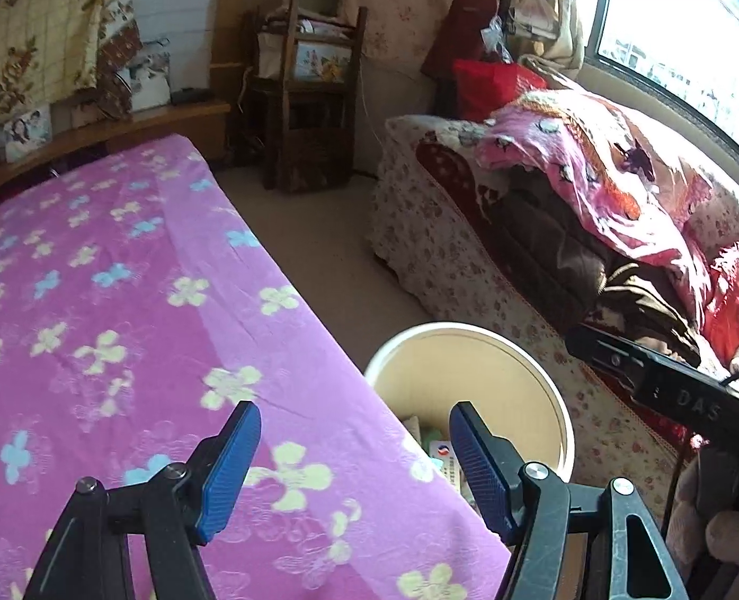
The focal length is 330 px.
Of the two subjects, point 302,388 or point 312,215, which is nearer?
point 302,388

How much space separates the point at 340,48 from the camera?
1.11 metres

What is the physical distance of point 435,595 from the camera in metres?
0.12

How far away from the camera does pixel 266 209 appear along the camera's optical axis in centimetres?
123.3

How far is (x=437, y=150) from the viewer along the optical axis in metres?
0.67

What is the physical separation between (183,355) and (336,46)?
4.745ft

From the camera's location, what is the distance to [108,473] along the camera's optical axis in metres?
0.13

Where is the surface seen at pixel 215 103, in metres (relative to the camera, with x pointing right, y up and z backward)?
(-0.659, 0.890, -1.132)

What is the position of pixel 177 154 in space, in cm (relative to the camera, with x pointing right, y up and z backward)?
(-35.1, 27.9, -48.5)

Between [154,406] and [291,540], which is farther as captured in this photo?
[154,406]

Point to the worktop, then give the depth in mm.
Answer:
[105, 330], 201 mm

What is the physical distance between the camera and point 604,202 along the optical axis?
520 millimetres

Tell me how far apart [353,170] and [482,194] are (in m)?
1.10

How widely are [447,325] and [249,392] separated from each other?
0.892 feet

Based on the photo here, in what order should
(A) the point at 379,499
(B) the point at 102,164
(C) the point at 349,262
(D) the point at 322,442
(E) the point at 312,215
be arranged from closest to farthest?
1. (A) the point at 379,499
2. (D) the point at 322,442
3. (B) the point at 102,164
4. (C) the point at 349,262
5. (E) the point at 312,215

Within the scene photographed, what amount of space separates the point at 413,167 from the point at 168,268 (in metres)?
0.67

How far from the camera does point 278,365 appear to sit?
0.22 m

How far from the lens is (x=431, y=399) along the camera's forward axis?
485 mm
